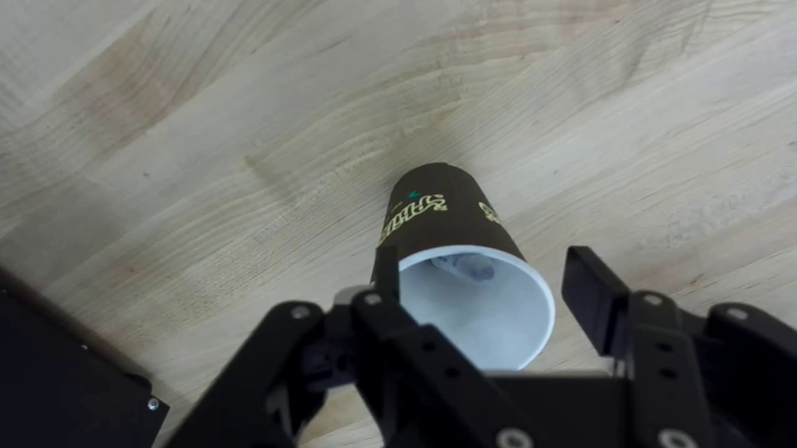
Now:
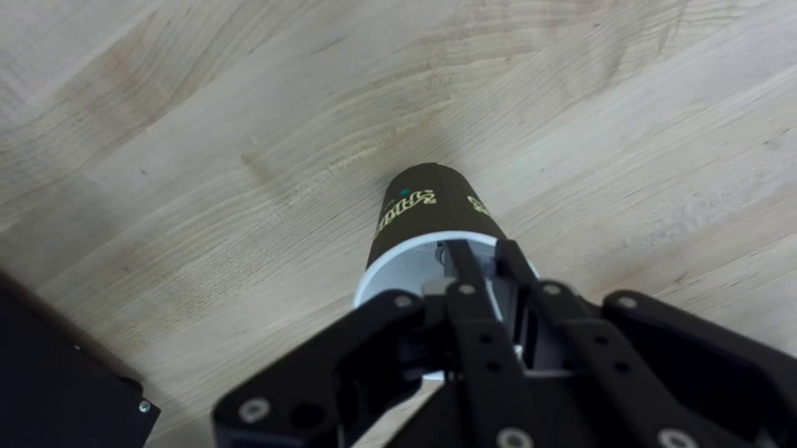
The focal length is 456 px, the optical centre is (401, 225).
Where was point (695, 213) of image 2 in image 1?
[713, 215]
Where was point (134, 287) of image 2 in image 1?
[139, 288]
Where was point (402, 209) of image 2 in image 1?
[411, 214]
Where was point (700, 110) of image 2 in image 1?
[724, 110]
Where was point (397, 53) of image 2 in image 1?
[406, 52]
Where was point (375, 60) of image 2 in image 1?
[382, 60]
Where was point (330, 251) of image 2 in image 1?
[337, 253]
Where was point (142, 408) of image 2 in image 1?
[151, 406]
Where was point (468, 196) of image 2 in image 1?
[479, 203]
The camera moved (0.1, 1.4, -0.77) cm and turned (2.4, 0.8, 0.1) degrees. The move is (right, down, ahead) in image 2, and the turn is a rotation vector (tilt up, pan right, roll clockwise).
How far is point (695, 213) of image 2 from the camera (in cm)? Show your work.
In image 1: (713, 215)
Lens distortion: small
With the camera's turn undone = (713, 215) rotated by (-2.4, -0.8, -0.1) degrees = (704, 234)
Disparity in y = 234 - 213 = 21 px
Pixels from centre = 234 - 225 = 9 px
Depth = (focal length * move down - pixels from centre * move ahead) / disparity = (456 * 1.4 - 9 * (-0.77)) / 21 = (638.4 - (-6.93)) / 21 = 645.33 / 21 = 30.7 cm
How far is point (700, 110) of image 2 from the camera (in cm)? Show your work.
In image 1: (724, 110)
Lens distortion: small
With the camera's turn undone = (724, 110) rotated by (-2.4, -0.8, -0.1) degrees = (711, 131)
Disparity in y = 131 - 110 = 21 px
Pixels from centre = 131 - 225 = -94 px
Depth = (focal length * move down - pixels from centre * move ahead) / disparity = (456 * 1.4 - (-94) * (-0.77)) / 21 = (638.4 - 72.38) / 21 = 566.02 / 21 = 27.0 cm
